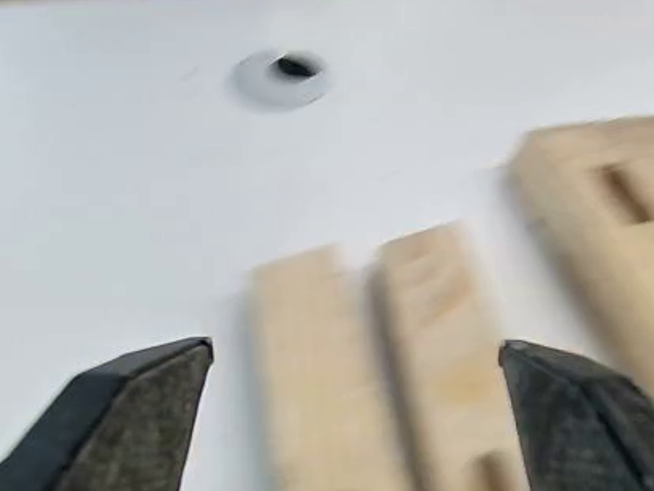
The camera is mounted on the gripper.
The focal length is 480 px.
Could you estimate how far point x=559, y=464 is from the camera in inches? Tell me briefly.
Estimated at 2.7 inches.
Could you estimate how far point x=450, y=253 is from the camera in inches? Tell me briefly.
Estimated at 8.0 inches.
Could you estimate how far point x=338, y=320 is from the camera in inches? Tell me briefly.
Estimated at 7.1 inches.
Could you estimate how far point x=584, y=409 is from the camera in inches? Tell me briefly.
Estimated at 2.5 inches.
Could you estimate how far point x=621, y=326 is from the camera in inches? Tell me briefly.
Estimated at 6.9 inches.
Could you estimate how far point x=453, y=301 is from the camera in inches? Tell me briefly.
Estimated at 7.4 inches.
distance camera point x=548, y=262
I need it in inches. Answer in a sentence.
It's 8.5 inches away.
